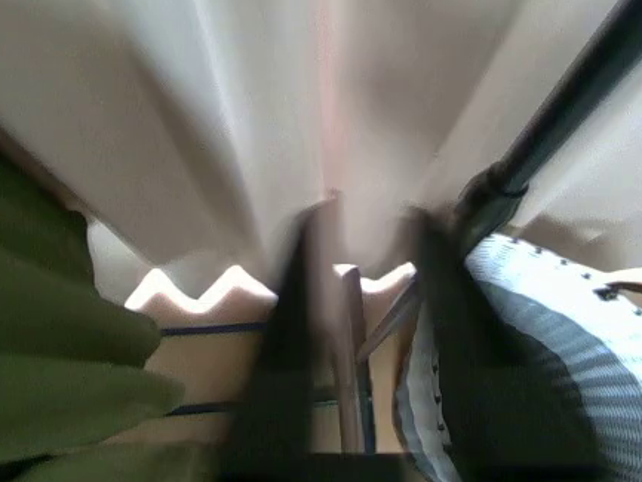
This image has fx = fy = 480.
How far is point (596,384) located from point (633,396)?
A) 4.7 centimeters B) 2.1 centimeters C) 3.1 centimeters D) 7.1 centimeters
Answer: D
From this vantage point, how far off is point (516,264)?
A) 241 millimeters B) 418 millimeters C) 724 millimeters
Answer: C
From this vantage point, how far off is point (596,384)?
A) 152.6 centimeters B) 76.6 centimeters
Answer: B
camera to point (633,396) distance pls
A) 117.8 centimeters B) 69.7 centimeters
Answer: B
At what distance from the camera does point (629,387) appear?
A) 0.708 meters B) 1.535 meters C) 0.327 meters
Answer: A
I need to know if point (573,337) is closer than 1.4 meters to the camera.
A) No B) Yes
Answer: B
